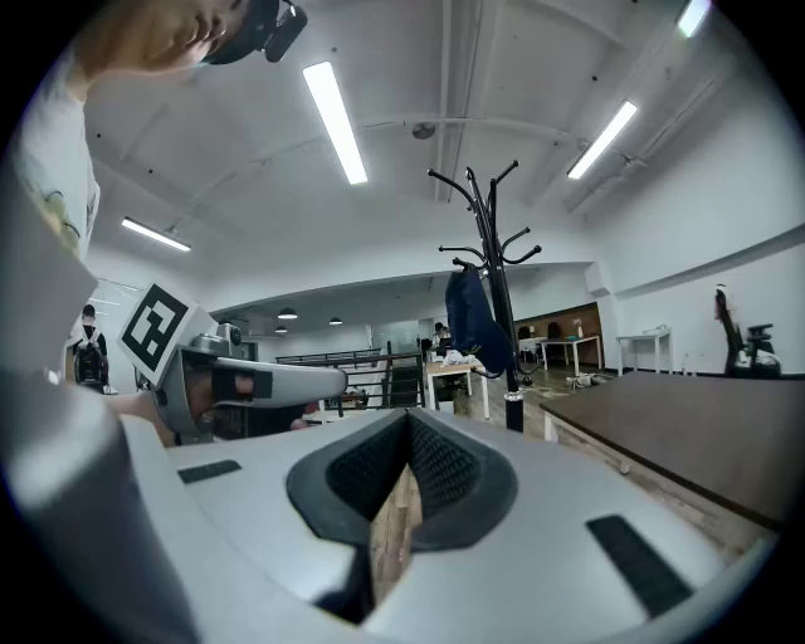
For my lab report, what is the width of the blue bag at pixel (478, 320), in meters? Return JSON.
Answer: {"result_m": 0.114}
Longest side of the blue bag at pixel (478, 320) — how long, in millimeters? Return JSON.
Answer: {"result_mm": 286}
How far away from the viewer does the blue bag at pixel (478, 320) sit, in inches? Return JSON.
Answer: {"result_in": 17.6}
